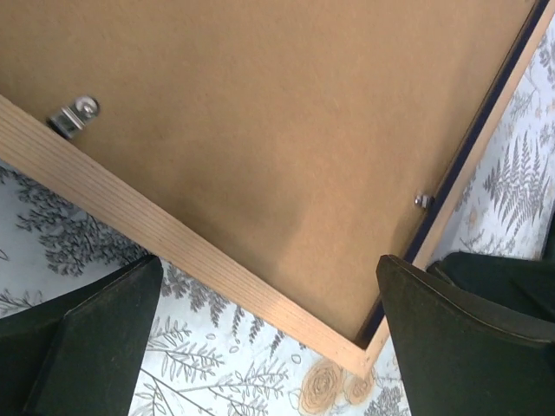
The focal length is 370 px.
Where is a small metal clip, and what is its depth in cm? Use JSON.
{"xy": [74, 116], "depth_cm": 11.8}
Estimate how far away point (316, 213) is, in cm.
19.0
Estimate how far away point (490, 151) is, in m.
0.313
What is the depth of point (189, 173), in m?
0.146
